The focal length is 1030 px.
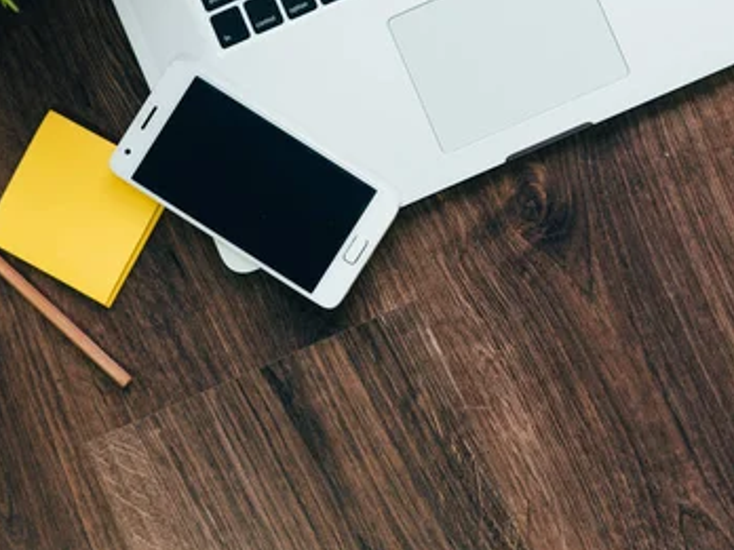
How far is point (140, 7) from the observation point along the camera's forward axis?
68 cm

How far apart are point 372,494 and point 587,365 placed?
171mm

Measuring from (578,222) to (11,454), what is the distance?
416 mm

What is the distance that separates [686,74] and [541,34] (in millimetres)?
99

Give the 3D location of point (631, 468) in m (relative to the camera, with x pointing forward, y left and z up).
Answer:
(0.70, -0.18, -0.13)

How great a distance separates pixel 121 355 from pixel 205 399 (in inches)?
2.5

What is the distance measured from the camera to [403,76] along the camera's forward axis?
0.67m

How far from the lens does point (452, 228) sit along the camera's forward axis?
70 centimetres

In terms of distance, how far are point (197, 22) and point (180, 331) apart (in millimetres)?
206

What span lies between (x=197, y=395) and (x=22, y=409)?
119mm

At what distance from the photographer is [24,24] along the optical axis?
72cm

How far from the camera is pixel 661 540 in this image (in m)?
0.69

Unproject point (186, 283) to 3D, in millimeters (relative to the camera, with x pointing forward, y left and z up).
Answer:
(712, 121, -5)

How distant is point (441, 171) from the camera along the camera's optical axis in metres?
0.67

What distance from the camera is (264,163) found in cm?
68

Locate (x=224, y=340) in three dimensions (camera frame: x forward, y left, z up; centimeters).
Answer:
(71, 10, -4)

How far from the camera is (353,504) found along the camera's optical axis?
28.0 inches

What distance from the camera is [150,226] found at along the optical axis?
709 millimetres
